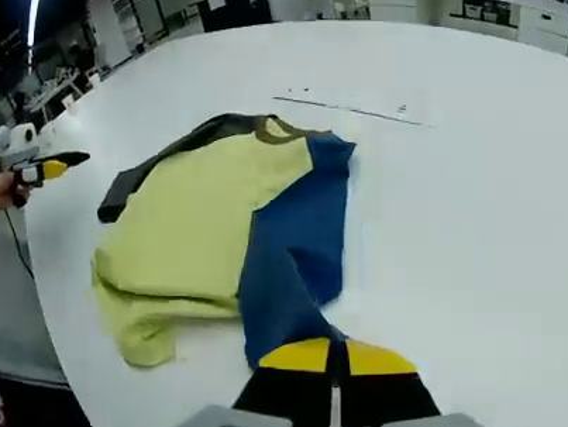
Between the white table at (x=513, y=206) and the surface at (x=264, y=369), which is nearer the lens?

surface at (x=264, y=369)

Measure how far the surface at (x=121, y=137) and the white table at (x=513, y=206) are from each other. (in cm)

77.2

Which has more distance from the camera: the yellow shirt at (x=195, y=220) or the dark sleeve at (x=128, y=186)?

dark sleeve

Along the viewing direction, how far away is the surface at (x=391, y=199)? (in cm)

30.2

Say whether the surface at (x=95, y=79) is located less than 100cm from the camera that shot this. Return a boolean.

false

